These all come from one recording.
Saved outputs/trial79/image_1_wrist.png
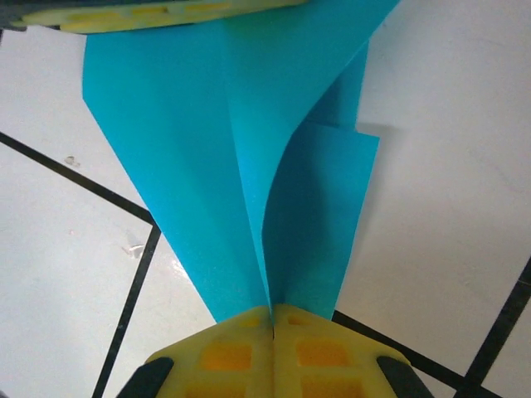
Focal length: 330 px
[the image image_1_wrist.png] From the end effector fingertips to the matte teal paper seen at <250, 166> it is 1.8 inches.
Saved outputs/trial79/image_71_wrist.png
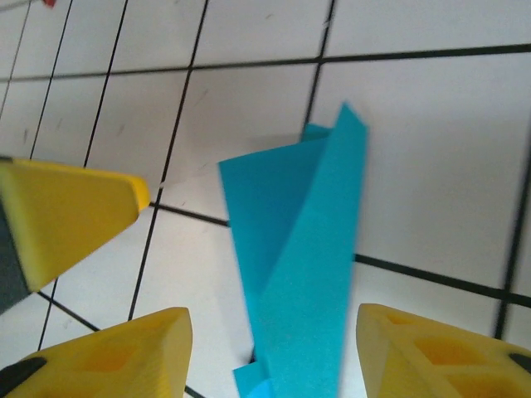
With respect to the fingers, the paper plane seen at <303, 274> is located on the right.
